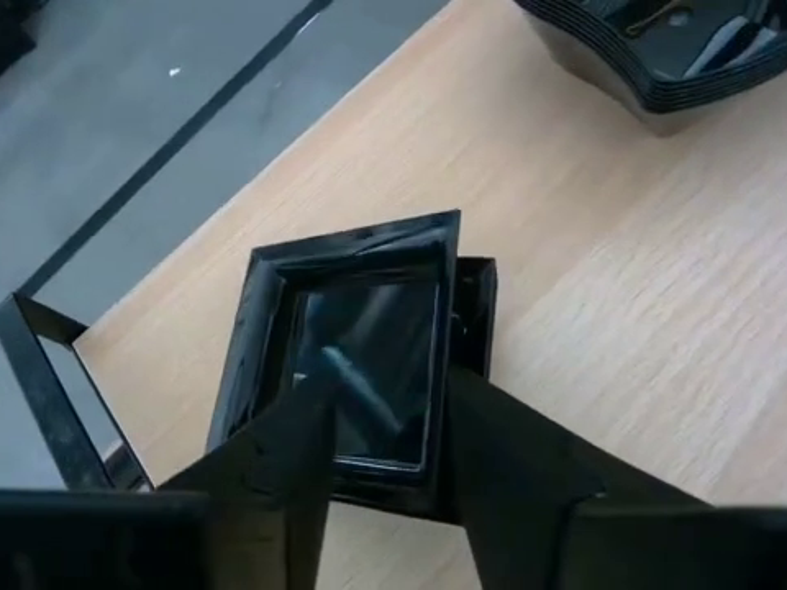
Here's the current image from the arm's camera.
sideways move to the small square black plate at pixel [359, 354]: 0.004m to the left
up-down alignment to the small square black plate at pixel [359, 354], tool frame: 0.005m up
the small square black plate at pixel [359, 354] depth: 0.115m
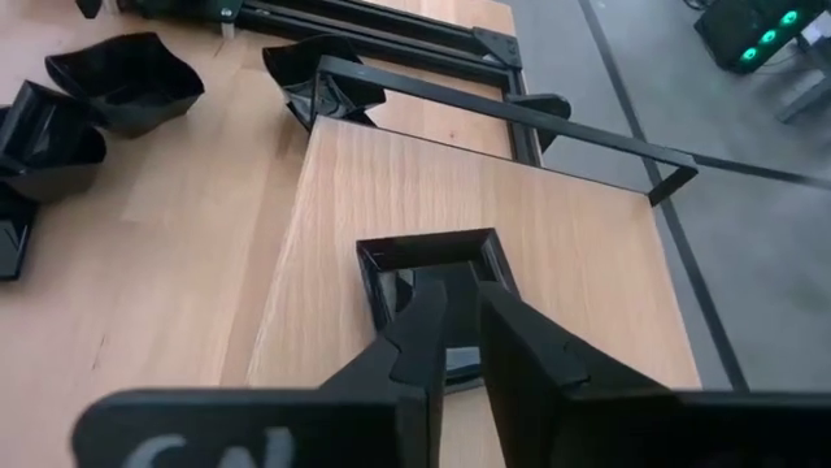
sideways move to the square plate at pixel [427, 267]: 0.005m to the left
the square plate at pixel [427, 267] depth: 0.188m
